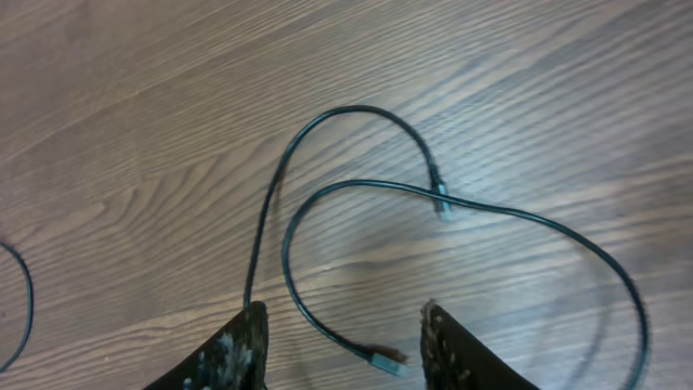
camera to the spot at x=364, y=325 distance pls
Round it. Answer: It's 28 cm away.
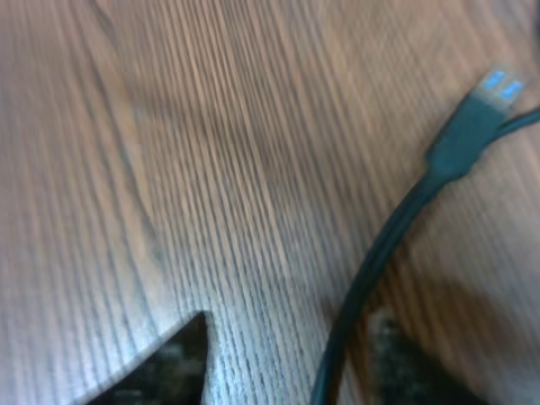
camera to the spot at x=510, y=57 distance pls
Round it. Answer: It's 12 cm away.
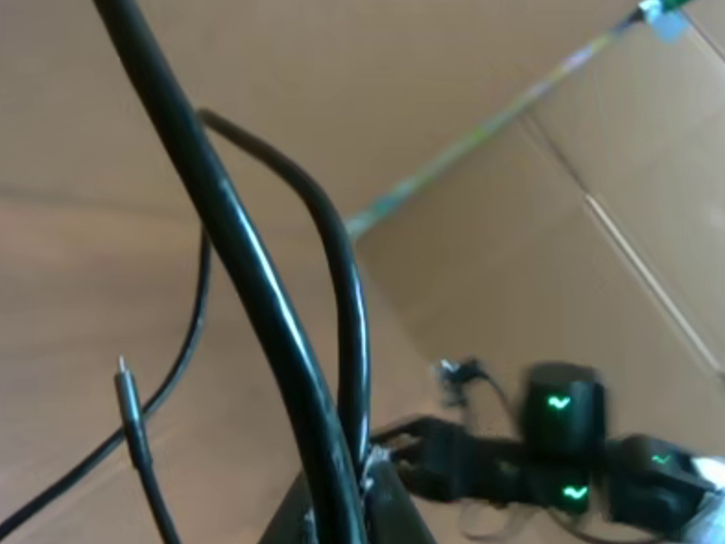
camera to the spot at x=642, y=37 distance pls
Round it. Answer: It's 110 cm away.
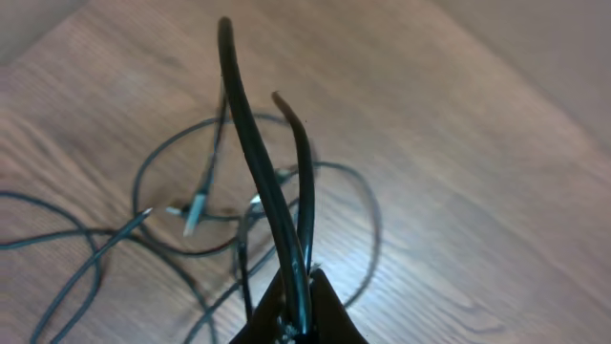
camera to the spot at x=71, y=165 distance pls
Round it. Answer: It's 26 cm away.
